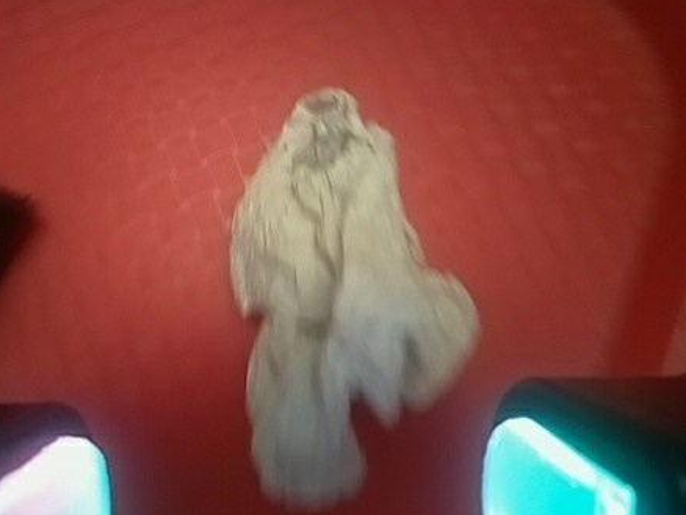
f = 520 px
range to the point at (454,460): 0.127 meters.
range to the point at (655,72): 0.141 meters.
range to the point at (605,97): 0.140 meters.
range to the point at (49,179): 0.115 meters.
range to the point at (190,460): 0.117 meters.
range to the point at (260,129): 0.124 meters.
distance the point at (454,460) to the point at (655,72): 0.115 meters.
